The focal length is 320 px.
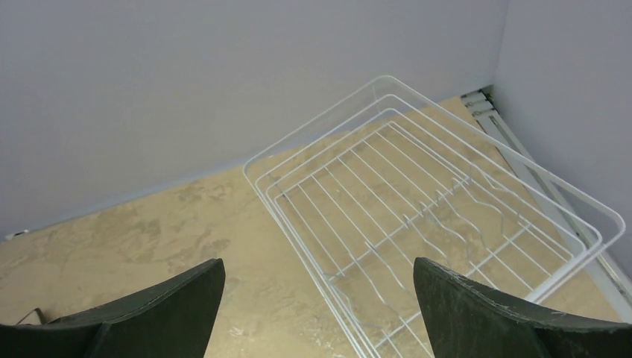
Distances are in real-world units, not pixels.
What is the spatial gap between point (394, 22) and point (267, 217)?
0.402m

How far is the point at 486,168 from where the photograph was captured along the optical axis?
21.22 inches

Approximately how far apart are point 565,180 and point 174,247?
2.233 ft

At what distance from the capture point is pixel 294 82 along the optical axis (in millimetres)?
588

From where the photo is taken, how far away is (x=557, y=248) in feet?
1.422

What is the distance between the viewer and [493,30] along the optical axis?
566mm

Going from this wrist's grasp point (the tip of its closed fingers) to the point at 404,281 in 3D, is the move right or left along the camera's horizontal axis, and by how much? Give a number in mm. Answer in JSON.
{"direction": "right", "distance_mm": 121}

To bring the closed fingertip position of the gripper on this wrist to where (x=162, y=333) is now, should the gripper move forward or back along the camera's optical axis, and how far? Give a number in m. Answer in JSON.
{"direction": "back", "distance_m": 0.059}

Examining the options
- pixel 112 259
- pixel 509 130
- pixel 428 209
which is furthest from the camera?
pixel 112 259

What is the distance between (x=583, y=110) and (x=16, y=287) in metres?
1.063

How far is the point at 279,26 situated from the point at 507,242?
18.55 inches

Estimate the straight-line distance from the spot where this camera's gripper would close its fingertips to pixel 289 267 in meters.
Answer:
0.398

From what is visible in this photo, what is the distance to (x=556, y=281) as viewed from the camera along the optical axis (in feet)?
1.330

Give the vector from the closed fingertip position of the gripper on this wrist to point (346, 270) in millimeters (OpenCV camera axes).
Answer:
(40, 98, 351)

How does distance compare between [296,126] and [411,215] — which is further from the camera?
[296,126]

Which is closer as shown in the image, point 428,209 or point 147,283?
point 428,209

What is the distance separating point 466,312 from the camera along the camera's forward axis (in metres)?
0.093

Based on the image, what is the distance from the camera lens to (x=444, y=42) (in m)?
0.570

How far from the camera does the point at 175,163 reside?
2.269 ft

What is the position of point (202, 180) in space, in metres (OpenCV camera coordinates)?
(-0.262, -0.005, 0.708)

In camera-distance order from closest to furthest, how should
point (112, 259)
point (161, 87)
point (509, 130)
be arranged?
point (161, 87), point (509, 130), point (112, 259)

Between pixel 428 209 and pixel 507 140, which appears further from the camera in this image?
pixel 507 140

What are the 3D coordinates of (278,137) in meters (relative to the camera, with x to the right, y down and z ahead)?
(-0.091, -0.095, 0.678)

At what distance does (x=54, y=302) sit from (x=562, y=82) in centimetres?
94.8

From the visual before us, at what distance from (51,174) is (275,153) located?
46.7cm

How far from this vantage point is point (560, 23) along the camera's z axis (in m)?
0.425

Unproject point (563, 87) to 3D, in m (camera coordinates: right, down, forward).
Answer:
(0.343, -0.136, 0.455)
